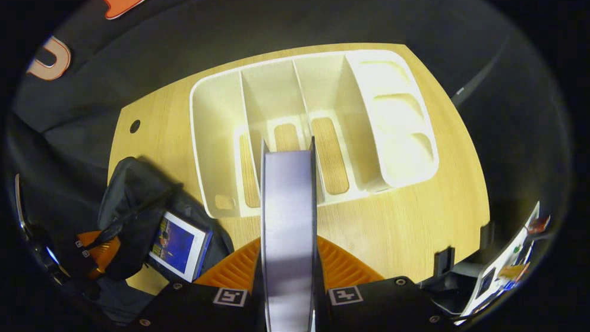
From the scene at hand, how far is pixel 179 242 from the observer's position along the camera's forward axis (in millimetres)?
324

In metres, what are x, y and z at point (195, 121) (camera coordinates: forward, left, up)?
(0.251, 0.148, 0.076)

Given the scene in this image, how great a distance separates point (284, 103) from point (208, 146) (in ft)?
0.549

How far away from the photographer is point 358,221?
1.094 feet

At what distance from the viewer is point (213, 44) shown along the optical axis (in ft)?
1.192

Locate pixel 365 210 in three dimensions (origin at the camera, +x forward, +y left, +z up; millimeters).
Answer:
(337, -135, -95)

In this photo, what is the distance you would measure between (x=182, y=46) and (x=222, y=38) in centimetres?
11.0

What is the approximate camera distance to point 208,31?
31.0 cm

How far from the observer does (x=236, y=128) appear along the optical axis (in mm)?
397

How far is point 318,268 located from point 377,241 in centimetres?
28.4

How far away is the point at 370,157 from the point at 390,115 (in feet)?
0.243

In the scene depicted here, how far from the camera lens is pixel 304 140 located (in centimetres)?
39.2

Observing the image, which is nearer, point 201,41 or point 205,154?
point 205,154

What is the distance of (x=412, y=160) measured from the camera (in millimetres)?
228

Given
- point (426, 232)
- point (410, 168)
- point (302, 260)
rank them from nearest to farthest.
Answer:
point (302, 260) → point (410, 168) → point (426, 232)

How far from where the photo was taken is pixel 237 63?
471 mm

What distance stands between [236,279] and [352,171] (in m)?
0.317

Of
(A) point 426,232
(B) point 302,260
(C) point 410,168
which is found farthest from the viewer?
(A) point 426,232

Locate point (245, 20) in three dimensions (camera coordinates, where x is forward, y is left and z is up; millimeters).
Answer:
(302, 107, 378)

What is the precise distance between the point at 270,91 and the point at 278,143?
13.0 centimetres

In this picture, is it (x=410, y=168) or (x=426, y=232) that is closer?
(x=410, y=168)

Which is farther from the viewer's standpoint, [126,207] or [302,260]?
[126,207]

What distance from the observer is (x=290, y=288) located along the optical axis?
101mm
